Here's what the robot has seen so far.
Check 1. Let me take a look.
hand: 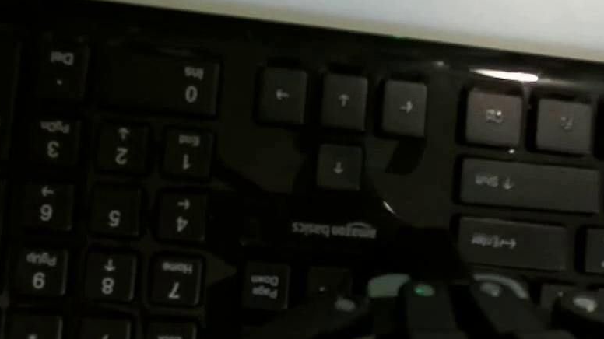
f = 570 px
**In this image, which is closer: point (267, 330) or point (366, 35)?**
point (267, 330)

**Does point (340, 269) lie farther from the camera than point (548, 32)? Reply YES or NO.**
NO

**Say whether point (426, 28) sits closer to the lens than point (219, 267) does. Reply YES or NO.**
NO

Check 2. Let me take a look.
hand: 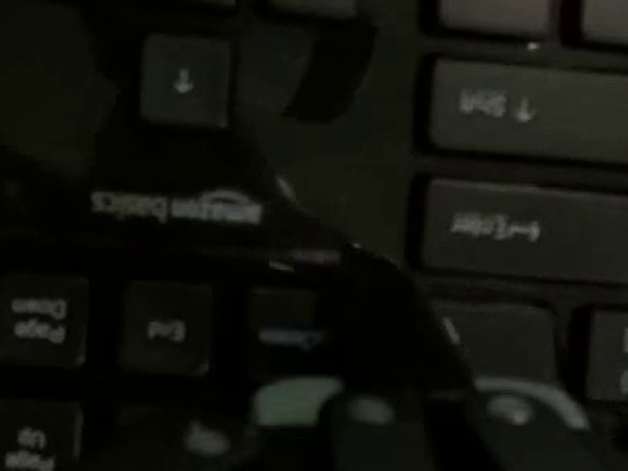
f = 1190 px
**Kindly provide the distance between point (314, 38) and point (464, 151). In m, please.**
0.029

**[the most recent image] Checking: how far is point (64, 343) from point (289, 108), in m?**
0.050

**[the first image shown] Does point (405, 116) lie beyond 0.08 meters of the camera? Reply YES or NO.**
YES

